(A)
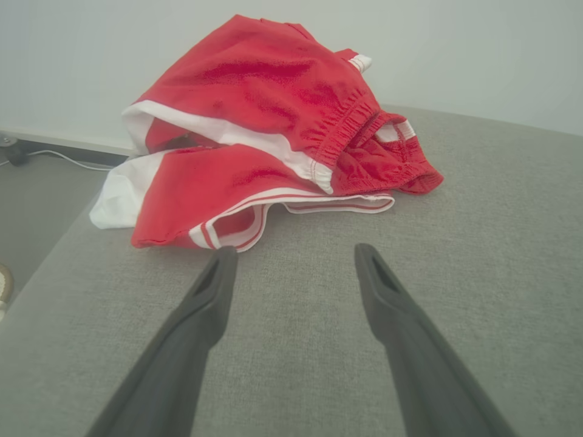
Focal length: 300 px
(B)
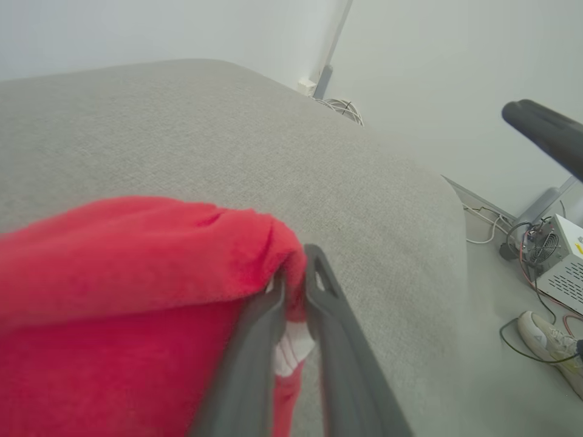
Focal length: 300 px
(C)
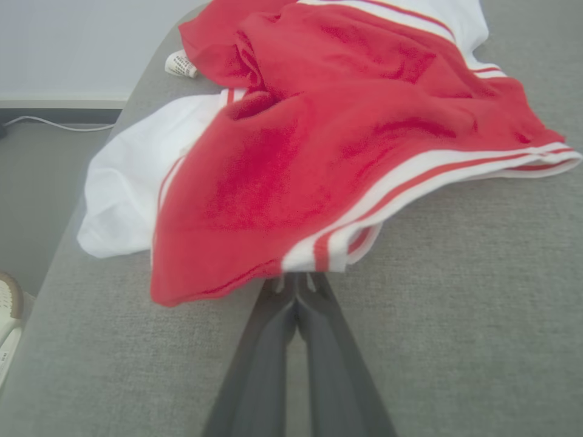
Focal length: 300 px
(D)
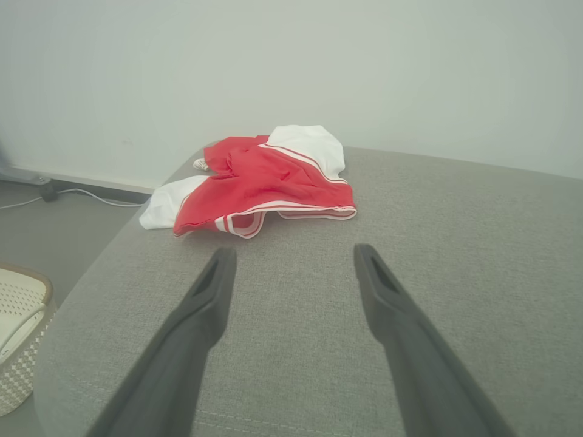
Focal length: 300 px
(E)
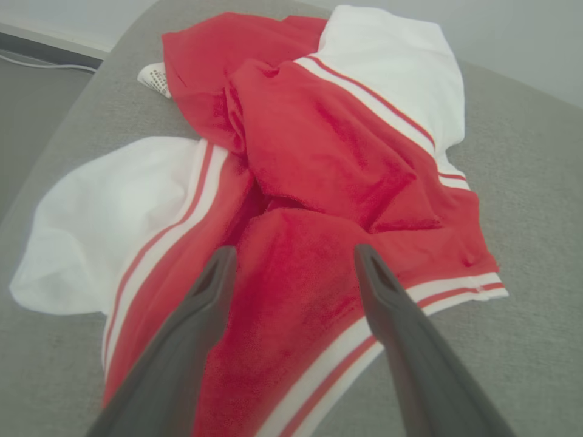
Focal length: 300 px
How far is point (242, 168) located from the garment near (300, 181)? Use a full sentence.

Point (242, 168) and the garment near (300, 181) sit about 3.2 cm from each other.

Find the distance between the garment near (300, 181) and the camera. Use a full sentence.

Measured from the camera, the garment near (300, 181) is 13.7 cm away.

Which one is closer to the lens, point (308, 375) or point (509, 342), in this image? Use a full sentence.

Between point (308, 375) and point (509, 342), the one more in the foreground is point (308, 375).

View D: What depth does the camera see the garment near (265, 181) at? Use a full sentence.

The garment near (265, 181) appears at a camera distance of 32.9 cm.

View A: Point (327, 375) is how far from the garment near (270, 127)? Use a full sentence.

Going straight from the garment near (270, 127) to point (327, 375) covers 17.9 cm.

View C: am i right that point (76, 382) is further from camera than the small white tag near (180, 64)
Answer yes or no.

No

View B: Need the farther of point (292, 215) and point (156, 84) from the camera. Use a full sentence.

Of point (292, 215) and point (156, 84), the more remote from the camera is point (156, 84).

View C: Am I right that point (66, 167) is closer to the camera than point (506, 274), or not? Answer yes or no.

No

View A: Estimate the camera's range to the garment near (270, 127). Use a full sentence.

From where the picture was taken, the garment near (270, 127) is about 23.3 cm away.

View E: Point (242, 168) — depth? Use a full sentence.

The depth of point (242, 168) is 14.9 cm.

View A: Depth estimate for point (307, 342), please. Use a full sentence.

Seen from the camera, point (307, 342) lies at a depth of 18.4 cm.

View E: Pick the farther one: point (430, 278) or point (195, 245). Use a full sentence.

Of point (430, 278) and point (195, 245), the one sitting further away is point (430, 278).

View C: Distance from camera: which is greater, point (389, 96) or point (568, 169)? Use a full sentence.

Of point (389, 96) and point (568, 169), the more distant from the viewpoint is point (568, 169).

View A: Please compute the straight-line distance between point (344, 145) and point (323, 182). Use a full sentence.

The direct distance between point (344, 145) and point (323, 182) works out to 3.0 cm.

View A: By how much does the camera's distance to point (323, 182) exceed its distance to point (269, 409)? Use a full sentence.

The range offset of point (323, 182) beyond point (269, 409) is 5.8 cm.

